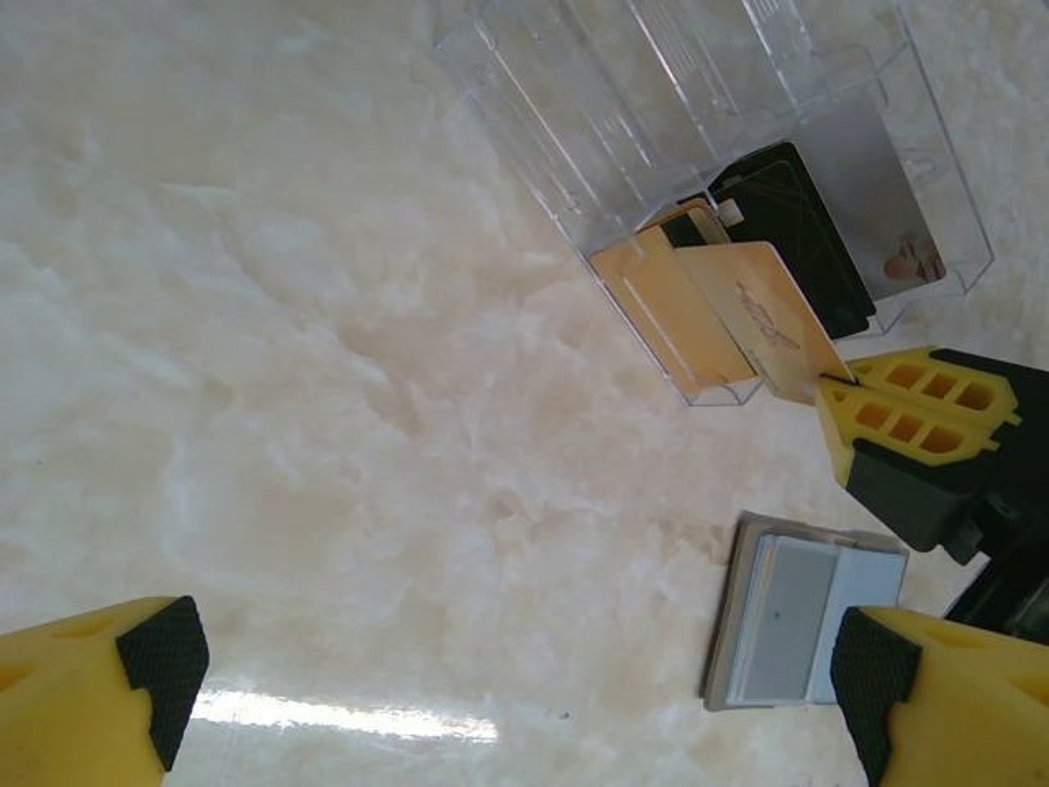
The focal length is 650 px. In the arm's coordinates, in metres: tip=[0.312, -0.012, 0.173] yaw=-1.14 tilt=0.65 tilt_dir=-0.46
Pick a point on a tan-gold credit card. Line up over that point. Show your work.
Tan-gold credit card: at (744, 279)
Spot straight below the gripper: (291, 466)
Error right in the image ≈ 0.150 m
Error up in the image ≈ 0.070 m
Image right, in the arm's axes = (cos(yaw), sin(yaw)) = (cos(-1.14), sin(-1.14)) = (0.418, -0.909)
Image up, in the arm's axes = (-sin(yaw), cos(yaw)) = (0.909, 0.418)
Move = error right × image right + error up × image up = 0.150 × (0.418, -0.909) + 0.070 × (0.909, 0.418) = (0.126, -0.107) m
Goal = tip + move = (0.312, -0.012) + (0.126, -0.107) = (0.438, -0.119) m
Length of the move = √(0.126² + (-0.107)²) = 0.165 m
Already lined up (within 0.02 m)? 0.165 ≥ 0.02, so no
